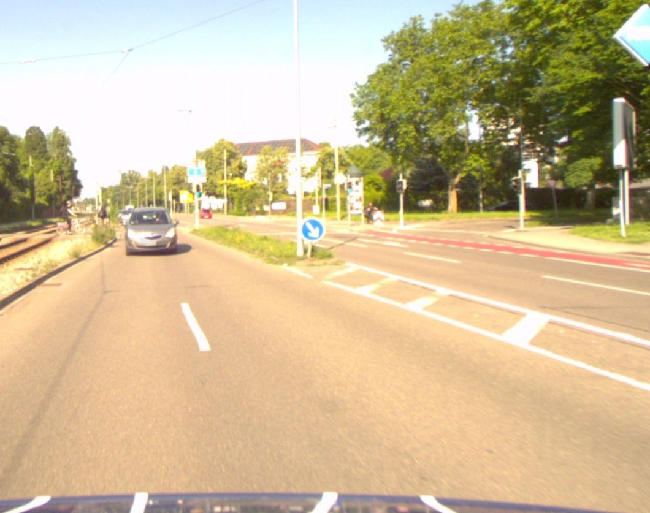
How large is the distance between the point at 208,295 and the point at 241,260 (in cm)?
639

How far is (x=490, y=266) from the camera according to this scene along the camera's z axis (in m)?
16.1

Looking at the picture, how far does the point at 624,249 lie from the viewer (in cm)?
2119

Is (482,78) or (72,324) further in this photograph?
(482,78)

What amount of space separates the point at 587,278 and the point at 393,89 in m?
44.8

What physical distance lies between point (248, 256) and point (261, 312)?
8996 mm

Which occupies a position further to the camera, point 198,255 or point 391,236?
point 391,236

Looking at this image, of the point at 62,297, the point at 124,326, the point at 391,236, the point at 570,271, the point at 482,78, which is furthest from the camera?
the point at 482,78

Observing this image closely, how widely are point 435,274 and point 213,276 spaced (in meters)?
4.91

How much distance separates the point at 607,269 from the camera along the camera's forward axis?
16.5 meters

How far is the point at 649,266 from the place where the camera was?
17.4 m

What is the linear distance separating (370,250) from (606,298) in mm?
9544

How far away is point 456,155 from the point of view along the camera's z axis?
60987 mm

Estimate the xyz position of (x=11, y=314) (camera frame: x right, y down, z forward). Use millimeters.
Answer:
(-5043, 1010, 8132)

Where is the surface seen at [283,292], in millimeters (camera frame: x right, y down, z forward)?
(-887, 678, 10764)

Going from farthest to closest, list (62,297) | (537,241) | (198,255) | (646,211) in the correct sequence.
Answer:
(646,211)
(537,241)
(198,255)
(62,297)

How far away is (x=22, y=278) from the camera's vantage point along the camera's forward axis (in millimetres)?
11729

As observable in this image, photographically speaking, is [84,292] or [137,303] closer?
[137,303]

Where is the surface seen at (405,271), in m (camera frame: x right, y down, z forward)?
(1.60, 0.33, 14.42)

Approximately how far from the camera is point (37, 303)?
909 centimetres

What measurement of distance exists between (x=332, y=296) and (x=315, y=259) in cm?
523

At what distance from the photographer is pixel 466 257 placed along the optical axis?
18699mm

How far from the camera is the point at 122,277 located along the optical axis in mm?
12869
